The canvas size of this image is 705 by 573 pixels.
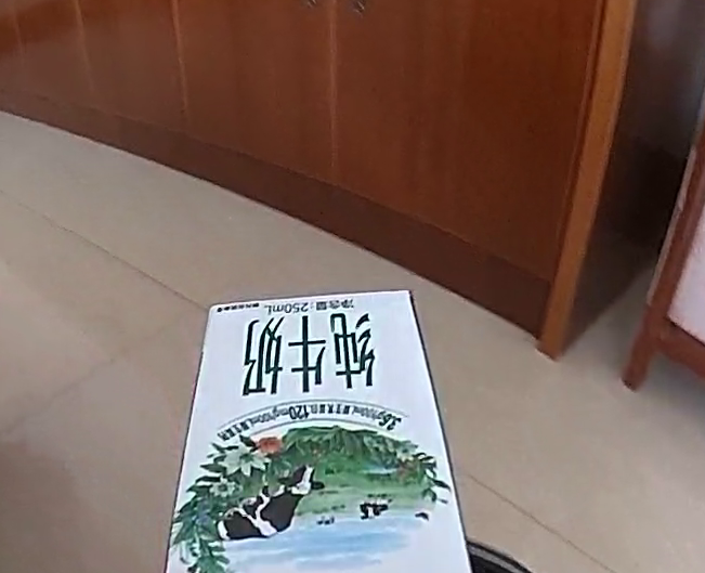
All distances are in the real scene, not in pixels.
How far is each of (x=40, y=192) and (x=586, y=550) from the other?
1.28 m

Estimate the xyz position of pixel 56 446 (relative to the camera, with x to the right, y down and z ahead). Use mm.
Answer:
(-368, 184, 753)

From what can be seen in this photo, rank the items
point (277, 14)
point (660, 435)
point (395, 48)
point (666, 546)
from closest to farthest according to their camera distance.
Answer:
point (666, 546)
point (660, 435)
point (395, 48)
point (277, 14)

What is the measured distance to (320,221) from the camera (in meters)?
1.14

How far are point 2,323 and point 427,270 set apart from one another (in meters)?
0.68

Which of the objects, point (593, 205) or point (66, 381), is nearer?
point (593, 205)

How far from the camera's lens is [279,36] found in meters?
0.99

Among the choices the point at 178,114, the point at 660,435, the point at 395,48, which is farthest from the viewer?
the point at 178,114

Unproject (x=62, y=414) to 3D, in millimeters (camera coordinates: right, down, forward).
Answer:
(-378, 151, 799)

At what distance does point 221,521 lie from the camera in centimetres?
10.6

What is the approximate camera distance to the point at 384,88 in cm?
91.1

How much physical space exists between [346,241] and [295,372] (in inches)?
39.22

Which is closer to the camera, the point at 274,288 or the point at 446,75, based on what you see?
the point at 446,75

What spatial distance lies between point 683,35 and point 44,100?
5.001ft

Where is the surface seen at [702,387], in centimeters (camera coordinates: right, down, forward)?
(50.7, 11.6, 86.6)

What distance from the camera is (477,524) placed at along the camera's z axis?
672 millimetres

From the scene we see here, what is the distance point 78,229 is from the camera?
1.21 meters

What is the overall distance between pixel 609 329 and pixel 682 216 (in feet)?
0.95

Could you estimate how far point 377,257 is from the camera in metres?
1.09

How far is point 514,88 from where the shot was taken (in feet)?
2.54

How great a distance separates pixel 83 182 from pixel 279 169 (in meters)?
0.51

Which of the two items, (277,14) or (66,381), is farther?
(277,14)

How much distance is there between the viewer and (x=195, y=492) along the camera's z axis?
4.40 inches
